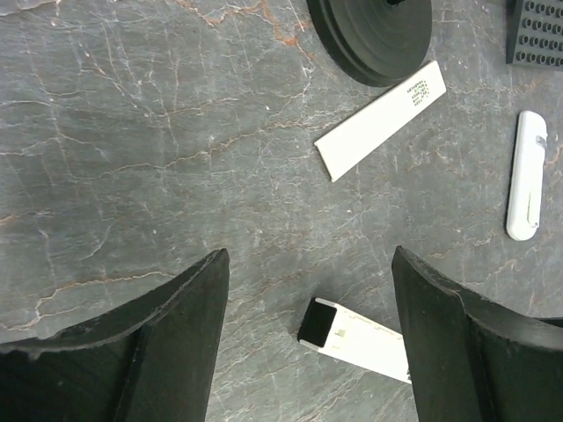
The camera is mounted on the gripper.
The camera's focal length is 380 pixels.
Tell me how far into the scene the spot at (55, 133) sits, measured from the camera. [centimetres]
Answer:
~16.2 centimetres
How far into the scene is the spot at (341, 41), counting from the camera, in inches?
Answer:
~9.2 inches
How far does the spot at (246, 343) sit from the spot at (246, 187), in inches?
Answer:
~3.4 inches
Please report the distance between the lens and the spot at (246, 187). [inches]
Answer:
~8.3 inches
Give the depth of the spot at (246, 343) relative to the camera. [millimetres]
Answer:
~213 millimetres
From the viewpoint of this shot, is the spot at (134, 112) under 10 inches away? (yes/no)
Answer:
Yes
